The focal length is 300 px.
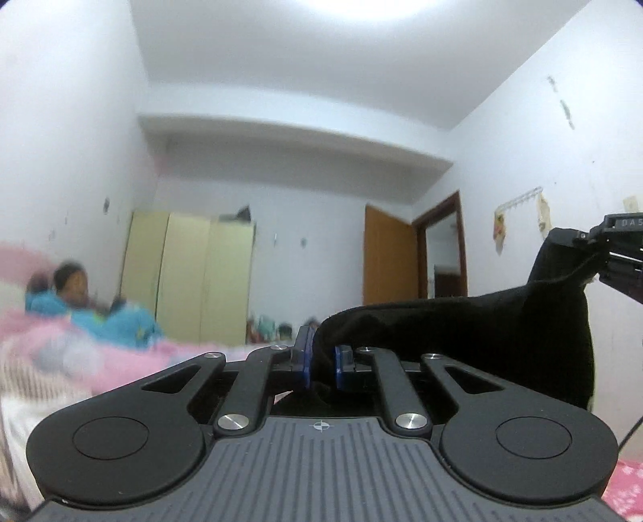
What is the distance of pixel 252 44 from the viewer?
1635 mm

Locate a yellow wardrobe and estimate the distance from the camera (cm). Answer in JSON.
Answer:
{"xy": [188, 276], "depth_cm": 212.6}

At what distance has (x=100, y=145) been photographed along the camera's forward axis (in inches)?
55.84

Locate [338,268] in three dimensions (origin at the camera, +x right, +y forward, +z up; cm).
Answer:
(14.8, 283.8, -4.0)

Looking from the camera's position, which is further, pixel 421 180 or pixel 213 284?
pixel 421 180

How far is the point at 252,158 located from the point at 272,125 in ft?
2.633

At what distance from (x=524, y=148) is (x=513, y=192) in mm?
311

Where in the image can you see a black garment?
(462, 329)

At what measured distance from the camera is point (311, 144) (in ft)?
7.847

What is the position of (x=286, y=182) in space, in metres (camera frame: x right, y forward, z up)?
(-0.360, 2.886, 0.810)

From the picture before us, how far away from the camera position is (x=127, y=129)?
1746 mm

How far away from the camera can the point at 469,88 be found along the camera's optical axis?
184.6 cm

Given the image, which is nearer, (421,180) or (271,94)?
(271,94)

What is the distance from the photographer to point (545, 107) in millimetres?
1287

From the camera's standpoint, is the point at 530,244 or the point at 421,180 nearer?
the point at 530,244

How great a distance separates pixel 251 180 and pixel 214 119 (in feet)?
2.900

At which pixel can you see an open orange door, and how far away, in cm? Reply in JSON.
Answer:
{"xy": [387, 261], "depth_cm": 269.8}

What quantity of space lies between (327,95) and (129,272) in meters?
2.114

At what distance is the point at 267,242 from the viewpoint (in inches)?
108.86

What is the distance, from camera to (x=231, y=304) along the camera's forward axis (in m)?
2.210
